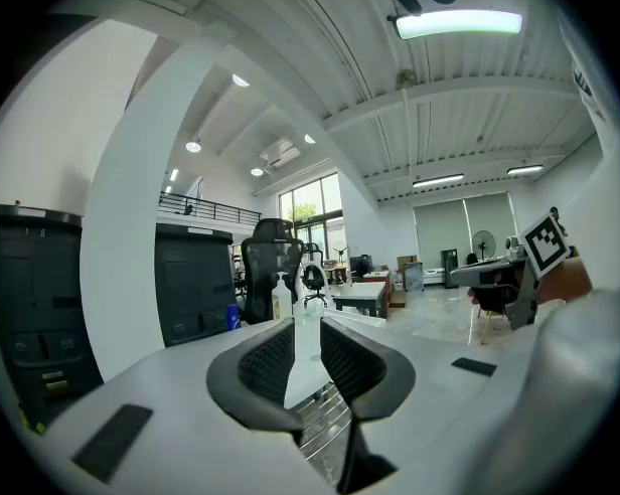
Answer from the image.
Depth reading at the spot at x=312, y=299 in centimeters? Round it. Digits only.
318
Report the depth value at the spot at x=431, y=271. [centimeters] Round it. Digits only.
415
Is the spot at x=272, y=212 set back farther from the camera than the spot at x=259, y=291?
Yes
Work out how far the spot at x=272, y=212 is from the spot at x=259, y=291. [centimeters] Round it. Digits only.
680
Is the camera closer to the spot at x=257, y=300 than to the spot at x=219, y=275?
No
